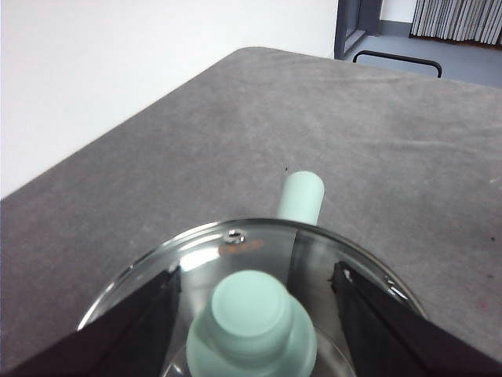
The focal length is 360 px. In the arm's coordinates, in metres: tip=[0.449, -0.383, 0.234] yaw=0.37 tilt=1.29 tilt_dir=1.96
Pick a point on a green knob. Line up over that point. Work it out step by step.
Green knob: pixel (251, 314)
Where the gripper would land: (262, 291)
Gap right in the image ≈ -0.004 m
Gap up in the image ≈ -0.008 m
Image right, in the arm's axes = (cos(yaw), sin(yaw)) = (cos(0.37), sin(0.37)) = (0.932, 0.362)
Image up, in the arm's axes = (-sin(yaw), cos(yaw)) = (-0.362, 0.932)
Move = gap right × image right + gap up × image up = -0.004 × (0.932, 0.362) + (-0.008) × (-0.362, 0.932) = (-0.001, -0.009) m
Target = tip + move = (0.449, -0.383) + (-0.001, -0.009) = (0.448, -0.392) m
Distance to move = √((-0.001)² + (-0.009)²) = 0.009 m
Lined up to begin with (within 0.02 m)? 0.009 < 0.02, so yes
